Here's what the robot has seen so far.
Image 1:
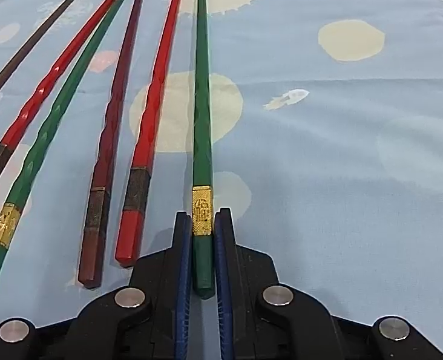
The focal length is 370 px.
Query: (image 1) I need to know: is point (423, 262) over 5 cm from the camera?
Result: yes
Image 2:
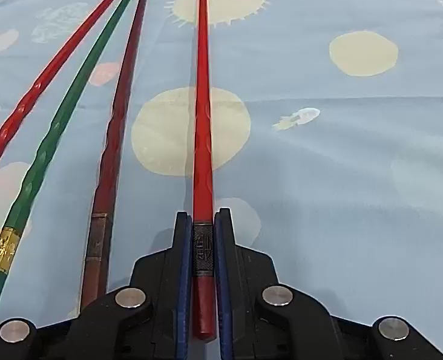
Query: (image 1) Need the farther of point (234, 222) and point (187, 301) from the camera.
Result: Point (234, 222), it's more distant.
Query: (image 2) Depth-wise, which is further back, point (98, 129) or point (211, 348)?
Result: Point (98, 129) lies farther out.
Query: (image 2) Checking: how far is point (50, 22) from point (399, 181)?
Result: I get 25.7 cm.
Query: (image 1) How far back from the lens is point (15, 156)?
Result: About 17.0 cm.
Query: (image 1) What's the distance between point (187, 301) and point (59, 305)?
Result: My estimate is 6.7 cm.
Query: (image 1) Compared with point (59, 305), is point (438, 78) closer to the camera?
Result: no
